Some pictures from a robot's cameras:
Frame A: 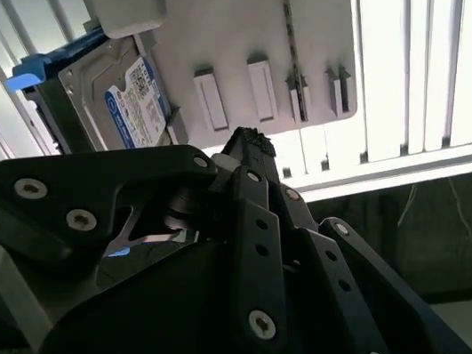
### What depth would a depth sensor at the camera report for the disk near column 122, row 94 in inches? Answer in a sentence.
The camera's distance to the disk near column 122, row 94 comes out to 8.8 inches.

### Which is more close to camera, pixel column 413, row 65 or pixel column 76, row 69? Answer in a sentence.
Of pixel column 76, row 69 and pixel column 413, row 65, the one nearer the lens is pixel column 76, row 69.

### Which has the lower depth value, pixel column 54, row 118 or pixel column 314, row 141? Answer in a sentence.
Weighing pixel column 54, row 118 against pixel column 314, row 141 for camera distance, the nearer is pixel column 54, row 118.

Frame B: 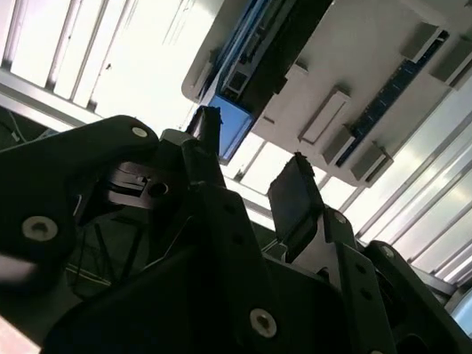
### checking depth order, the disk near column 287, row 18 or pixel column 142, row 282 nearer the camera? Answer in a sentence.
From the camera's viewpoint, the closer of the disk near column 287, row 18 and pixel column 142, row 282 is pixel column 142, row 282.

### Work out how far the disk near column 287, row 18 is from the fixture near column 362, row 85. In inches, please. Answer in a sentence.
The fixture near column 362, row 85 lies at a distance from the disk near column 287, row 18 of about 7.3 inches.

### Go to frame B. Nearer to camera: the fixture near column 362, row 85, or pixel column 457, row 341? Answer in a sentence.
In the comparison between the fixture near column 362, row 85 and pixel column 457, row 341, the closer to the camera is pixel column 457, row 341.

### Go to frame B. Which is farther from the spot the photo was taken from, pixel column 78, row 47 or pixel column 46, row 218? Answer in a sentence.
Between pixel column 78, row 47 and pixel column 46, row 218, the more distant from the lens is pixel column 78, row 47.

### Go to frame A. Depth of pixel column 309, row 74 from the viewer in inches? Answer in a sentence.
Looking through the camera, pixel column 309, row 74 is about 12.1 inches away.

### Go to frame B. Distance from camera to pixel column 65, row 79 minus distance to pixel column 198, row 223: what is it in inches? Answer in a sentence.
Seen from the camera, pixel column 65, row 79 lies further off than pixel column 198, row 223 by about 8.9 inches.

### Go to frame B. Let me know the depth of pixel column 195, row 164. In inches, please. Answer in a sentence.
The depth of pixel column 195, row 164 is 4.1 inches.

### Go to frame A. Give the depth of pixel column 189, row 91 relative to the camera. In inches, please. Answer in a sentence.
By my estimate, pixel column 189, row 91 is 12.4 inches from the camera.

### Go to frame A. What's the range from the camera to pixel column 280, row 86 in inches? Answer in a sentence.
By my estimate, pixel column 280, row 86 is 12.3 inches from the camera.

